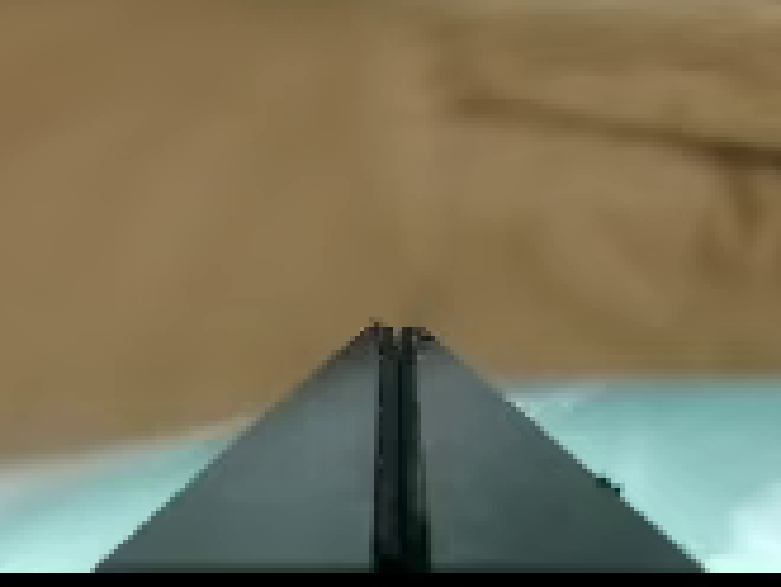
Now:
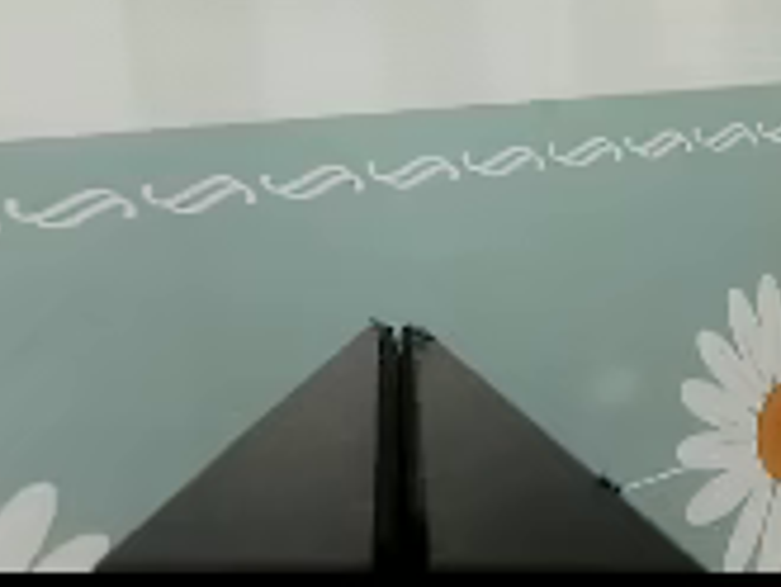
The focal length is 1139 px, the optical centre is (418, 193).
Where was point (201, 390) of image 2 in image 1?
out of view
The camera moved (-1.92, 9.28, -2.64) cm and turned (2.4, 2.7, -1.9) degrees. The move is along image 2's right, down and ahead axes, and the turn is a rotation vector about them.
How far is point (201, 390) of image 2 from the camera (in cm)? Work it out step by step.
Same point in image 1: out of view, so can't triangulate
Estimated depth ≈ 30.1 cm
